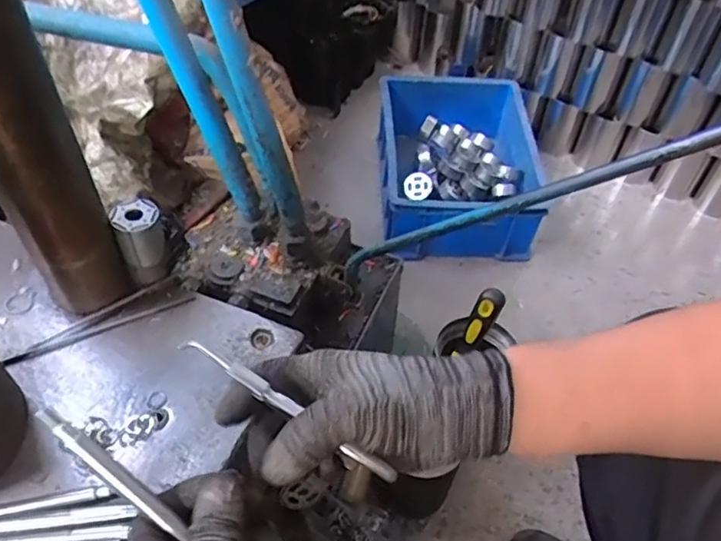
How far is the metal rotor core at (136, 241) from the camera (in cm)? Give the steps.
Opposite edges: (129, 200), (158, 281)
Actual span ≈ 7.3 cm
Span in pixels = √((158 - 129)² + (281 - 200)²) = 86 px
Focal length ≈ 610 px
Distance = focal length × actual span / span in pixels = 610 × 7.3 / 86 = 51.8 cm
